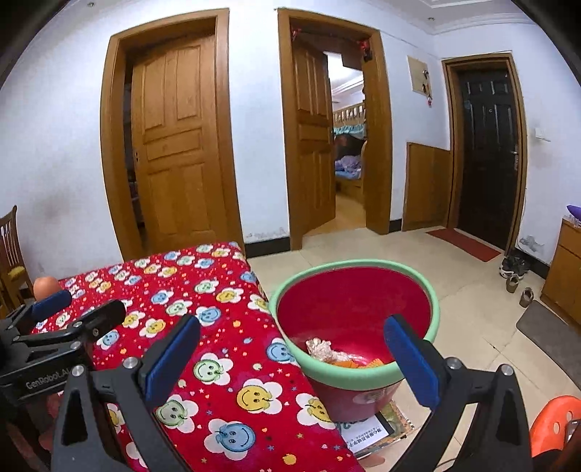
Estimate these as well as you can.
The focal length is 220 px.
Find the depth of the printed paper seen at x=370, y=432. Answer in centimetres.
approximately 29.9 centimetres
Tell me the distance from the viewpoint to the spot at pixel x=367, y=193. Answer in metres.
approximately 2.113 metres
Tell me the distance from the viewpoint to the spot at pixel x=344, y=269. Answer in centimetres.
approximately 40.3 centimetres
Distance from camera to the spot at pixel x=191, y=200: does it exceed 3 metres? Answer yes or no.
no
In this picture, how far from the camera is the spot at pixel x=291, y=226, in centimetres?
approximately 169.4 centimetres
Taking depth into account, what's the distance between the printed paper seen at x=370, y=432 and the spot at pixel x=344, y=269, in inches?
approximately 13.1 inches
